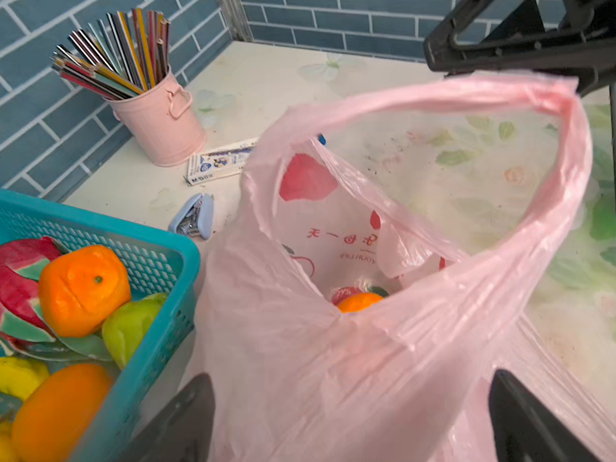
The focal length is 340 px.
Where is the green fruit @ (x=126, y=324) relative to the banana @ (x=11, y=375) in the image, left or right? right
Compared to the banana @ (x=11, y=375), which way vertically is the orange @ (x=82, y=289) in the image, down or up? up
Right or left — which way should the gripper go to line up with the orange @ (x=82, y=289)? left
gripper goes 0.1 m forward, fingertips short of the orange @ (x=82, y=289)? yes
